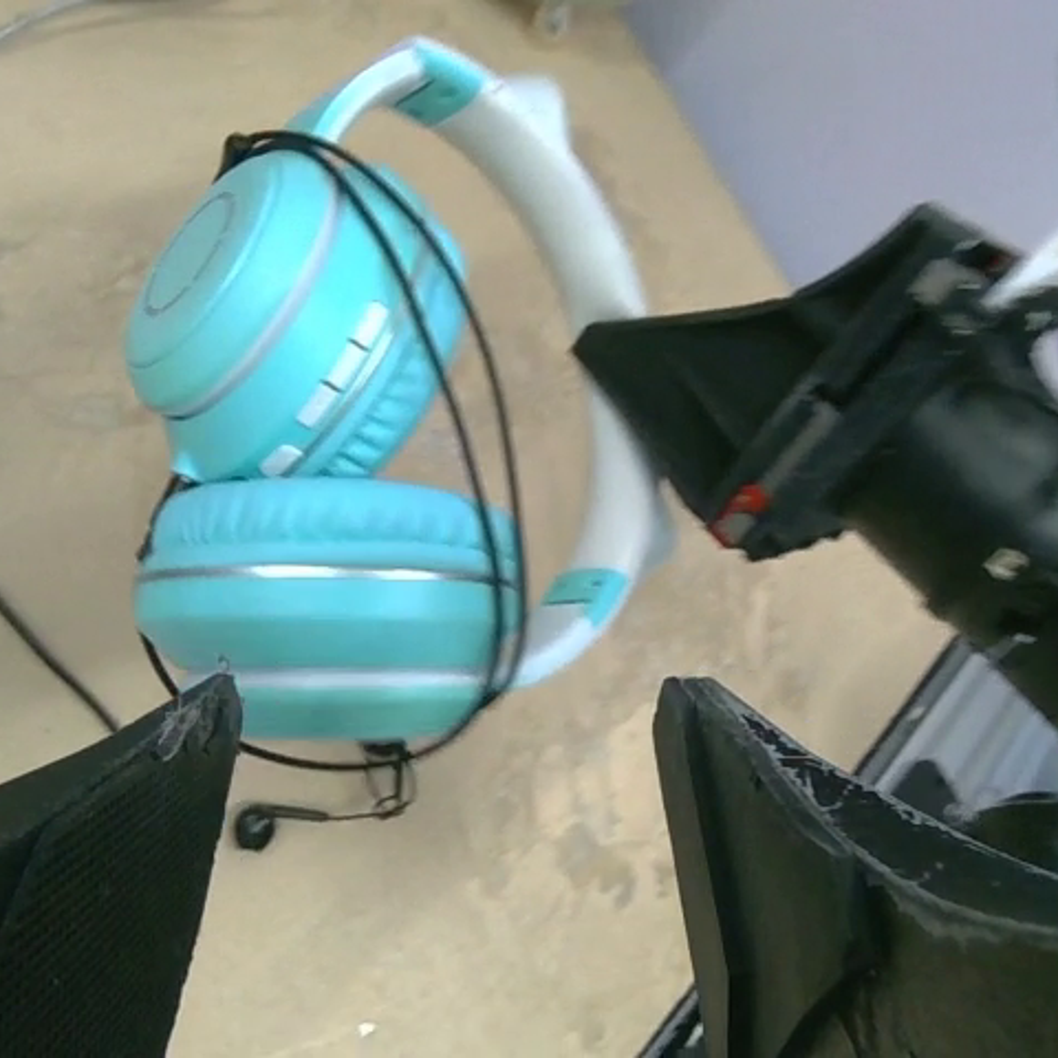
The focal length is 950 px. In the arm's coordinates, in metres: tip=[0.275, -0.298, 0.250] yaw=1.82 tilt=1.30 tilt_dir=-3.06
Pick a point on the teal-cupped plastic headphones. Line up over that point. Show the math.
Teal-cupped plastic headphones: pixel (327, 578)
Going straight down, the gripper lands at: (147, 847)
Gap right in the picture ≈ -0.012 m (measured parallel to the ground, though from here the point appears right of the landing spot)
Gap up in the picture ≈ 0.031 m
Picture right, in the arm's axes = (cos(yaw), sin(yaw)) = (cos(1.82), sin(1.82)) = (-0.247, 0.969)
Picture up, in the arm's axes = (-sin(yaw), cos(yaw)) = (-0.969, -0.247)
Move = gap right × picture right + gap up × picture up = -0.012 × (-0.247, 0.969) + 0.031 × (-0.969, -0.247) = (-0.027, -0.019) m
New position = tip + move = (0.275, -0.298) + (-0.027, -0.019) = (0.248, -0.317) m
Distance to move = √((-0.027)² + (-0.019)²) = 0.033 m
Lined up before moving (within 0.02 m)? 0.033 ≥ 0.02, so no
